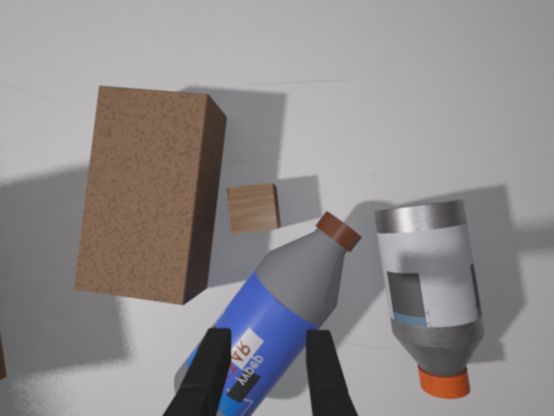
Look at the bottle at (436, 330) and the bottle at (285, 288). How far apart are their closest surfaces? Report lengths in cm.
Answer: About 1.1 centimeters.
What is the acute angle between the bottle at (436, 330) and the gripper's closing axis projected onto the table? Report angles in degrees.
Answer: About 81 degrees.
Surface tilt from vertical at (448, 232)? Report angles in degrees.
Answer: About 75 degrees.
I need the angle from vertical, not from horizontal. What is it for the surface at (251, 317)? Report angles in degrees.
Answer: About 64 degrees.
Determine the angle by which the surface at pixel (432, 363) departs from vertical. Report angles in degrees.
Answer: About 45 degrees.
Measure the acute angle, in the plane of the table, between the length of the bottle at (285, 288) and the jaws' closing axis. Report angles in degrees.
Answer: About 53 degrees.
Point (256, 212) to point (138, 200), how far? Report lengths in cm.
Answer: About 7.9 centimeters.
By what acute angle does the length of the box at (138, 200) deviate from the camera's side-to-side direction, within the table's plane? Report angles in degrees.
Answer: About 83 degrees.
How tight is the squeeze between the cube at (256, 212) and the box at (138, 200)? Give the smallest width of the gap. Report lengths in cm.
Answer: About 1.5 centimeters.
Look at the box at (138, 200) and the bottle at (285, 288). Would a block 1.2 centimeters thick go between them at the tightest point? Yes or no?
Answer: Yes.
